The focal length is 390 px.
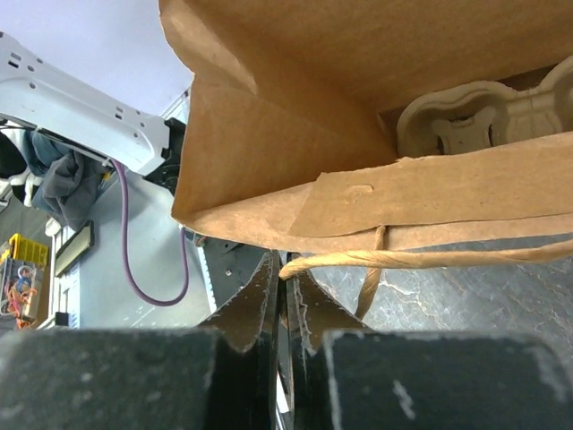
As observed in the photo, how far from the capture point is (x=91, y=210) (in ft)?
2.856

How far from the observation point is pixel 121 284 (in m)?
0.709

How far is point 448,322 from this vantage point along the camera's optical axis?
36.2 cm

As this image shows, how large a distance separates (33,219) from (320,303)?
3.649 metres

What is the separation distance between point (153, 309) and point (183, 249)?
11.1 centimetres

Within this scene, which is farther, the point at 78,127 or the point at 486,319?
the point at 78,127

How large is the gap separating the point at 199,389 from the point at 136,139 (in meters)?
0.461

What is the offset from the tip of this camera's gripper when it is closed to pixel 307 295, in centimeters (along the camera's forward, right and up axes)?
(-5.1, 0.7, -0.3)

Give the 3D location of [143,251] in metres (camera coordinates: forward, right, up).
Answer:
(0.699, -0.258, -0.066)

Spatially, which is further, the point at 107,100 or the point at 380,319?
the point at 107,100

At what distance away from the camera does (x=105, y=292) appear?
73.4cm

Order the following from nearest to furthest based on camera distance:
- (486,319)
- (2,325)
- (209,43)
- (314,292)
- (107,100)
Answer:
(314,292), (209,43), (486,319), (107,100), (2,325)

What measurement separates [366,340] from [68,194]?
90.9cm

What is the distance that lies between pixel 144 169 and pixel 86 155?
43.1cm

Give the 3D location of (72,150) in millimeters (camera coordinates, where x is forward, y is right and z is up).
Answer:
(805, -446, 136)

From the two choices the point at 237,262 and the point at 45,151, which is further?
the point at 45,151

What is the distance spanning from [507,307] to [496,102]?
0.201 metres

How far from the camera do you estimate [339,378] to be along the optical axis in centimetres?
3.2

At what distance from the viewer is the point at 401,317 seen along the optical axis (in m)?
0.389

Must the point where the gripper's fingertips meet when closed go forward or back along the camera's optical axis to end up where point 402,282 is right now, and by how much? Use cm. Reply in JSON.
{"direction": "forward", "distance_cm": 25.0}

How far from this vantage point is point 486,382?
3.1cm

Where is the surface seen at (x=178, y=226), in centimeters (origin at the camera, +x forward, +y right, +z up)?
(66.0, -18.4, -1.9)

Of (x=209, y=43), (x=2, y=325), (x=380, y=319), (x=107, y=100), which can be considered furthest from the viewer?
(x=2, y=325)

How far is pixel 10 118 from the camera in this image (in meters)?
0.392

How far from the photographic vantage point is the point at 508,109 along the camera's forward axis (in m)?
0.218

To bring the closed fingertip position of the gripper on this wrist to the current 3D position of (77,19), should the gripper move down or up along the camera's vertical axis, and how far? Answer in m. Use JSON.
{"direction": "up", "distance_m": 0.342}

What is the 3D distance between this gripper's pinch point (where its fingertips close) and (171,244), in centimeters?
54.4
